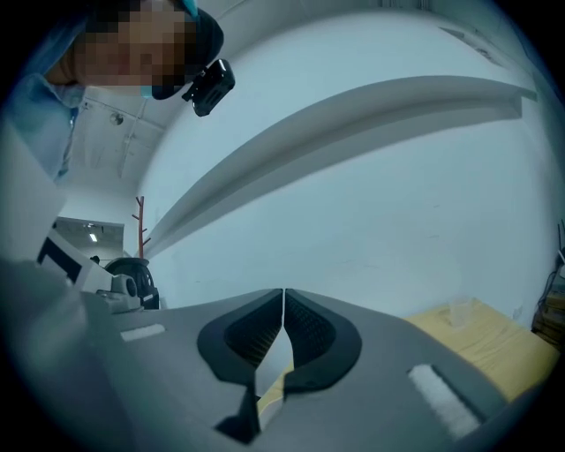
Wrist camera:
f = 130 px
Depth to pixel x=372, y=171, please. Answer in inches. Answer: Looks like 15.2 inches.
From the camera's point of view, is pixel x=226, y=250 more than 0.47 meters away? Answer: Yep
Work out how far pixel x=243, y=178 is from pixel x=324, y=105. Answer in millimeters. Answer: Just about 473 millimeters.
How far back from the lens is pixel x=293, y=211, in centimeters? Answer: Around 50.1 centimeters.
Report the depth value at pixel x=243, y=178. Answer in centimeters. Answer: I'd estimate 63.3 centimeters.
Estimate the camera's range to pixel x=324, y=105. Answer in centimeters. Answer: The depth is 33.8 centimeters.
